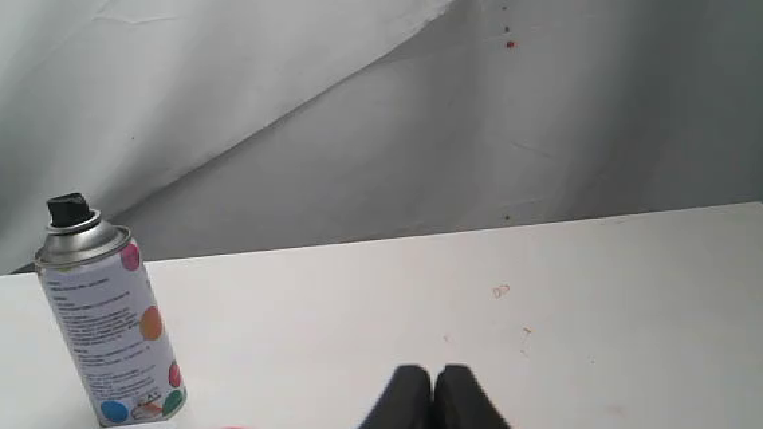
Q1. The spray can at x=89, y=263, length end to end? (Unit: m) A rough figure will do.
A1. Approx. 0.16 m.

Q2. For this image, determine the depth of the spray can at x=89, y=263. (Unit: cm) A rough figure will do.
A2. Approx. 41 cm.

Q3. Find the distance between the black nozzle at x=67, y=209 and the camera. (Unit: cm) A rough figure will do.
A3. Approx. 41 cm.

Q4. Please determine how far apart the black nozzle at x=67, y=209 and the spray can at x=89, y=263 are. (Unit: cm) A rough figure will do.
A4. Approx. 4 cm.

